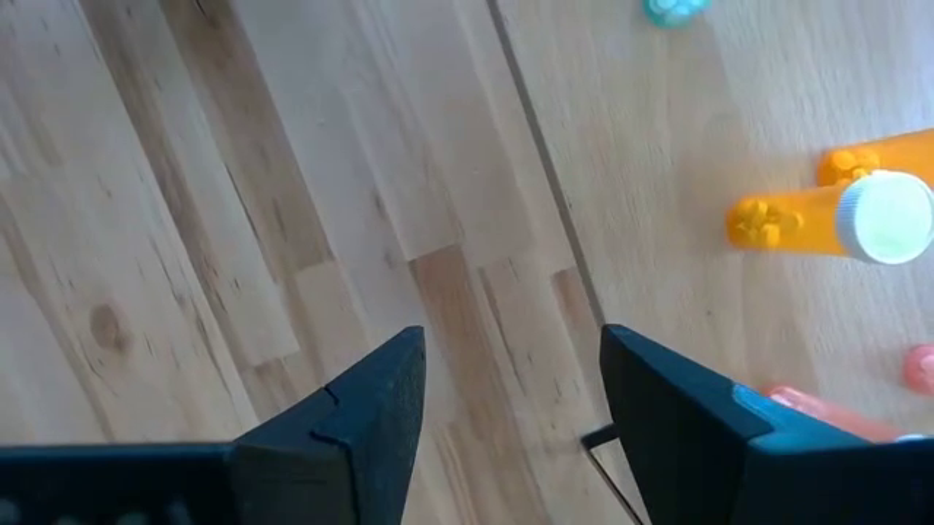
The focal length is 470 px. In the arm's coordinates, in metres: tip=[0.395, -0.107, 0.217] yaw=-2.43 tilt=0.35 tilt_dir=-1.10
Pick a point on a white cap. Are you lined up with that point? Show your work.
White cap: pixel (886, 201)
Spot straight below the gripper: (464, 282)
Gap right in the image ≈ 0.108 m
Gap up in the image ≈ 0.035 m
Image right, in the arm's axes = (cos(yaw), sin(yaw)) = (cos(-2.43), sin(-2.43)) = (-0.757, -0.653)
Image up, in the arm's axes = (-sin(yaw), cos(yaw)) = (0.653, -0.757)
Move = gap right × image right + gap up × image up = 0.108 × (-0.757, -0.653) + 0.035 × (0.653, -0.757) = (-0.059, -0.097) m
Goal = tip + move = (0.395, -0.107) + (-0.059, -0.097) = (0.336, -0.204) m
Length of the move = √((-0.059)² + (-0.097)²) = 0.114 m
Lined up (within 0.02 m)? 0.114 ≥ 0.02, so no
